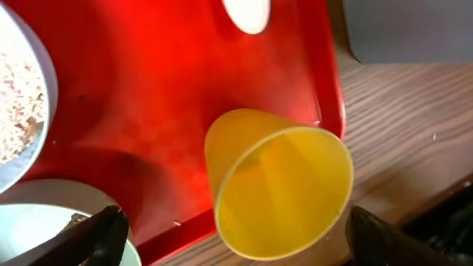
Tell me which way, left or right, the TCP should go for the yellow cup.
right
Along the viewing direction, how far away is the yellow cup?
17.0cm
